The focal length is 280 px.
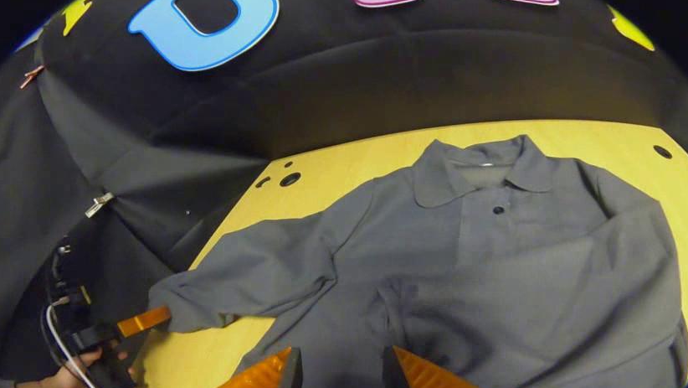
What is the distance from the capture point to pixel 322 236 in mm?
377

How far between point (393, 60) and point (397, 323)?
1.503ft

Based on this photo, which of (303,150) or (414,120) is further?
(303,150)

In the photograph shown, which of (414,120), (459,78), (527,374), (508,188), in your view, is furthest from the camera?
(414,120)

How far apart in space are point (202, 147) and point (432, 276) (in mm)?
673

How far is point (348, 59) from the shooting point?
0.432 m

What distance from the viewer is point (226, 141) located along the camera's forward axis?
0.645 meters

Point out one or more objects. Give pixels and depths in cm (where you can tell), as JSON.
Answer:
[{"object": "wooden table", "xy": [640, 147]}, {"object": "grey long-sleeved collared shirt", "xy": [507, 265], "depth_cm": 23.2}]

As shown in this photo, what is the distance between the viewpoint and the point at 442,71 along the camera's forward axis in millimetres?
424

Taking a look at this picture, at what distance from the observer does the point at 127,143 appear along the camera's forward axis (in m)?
0.575

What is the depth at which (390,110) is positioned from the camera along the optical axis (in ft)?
1.742

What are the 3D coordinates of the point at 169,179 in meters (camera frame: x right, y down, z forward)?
(-0.504, -0.069, 0.667)

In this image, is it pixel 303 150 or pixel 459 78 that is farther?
pixel 303 150

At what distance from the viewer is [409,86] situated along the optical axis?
0.470 metres

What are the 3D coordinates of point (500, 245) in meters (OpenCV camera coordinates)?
(0.177, 0.057, 0.260)

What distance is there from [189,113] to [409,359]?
68.3 centimetres

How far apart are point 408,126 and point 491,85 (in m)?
0.213

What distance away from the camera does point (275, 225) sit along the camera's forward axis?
40.2 cm
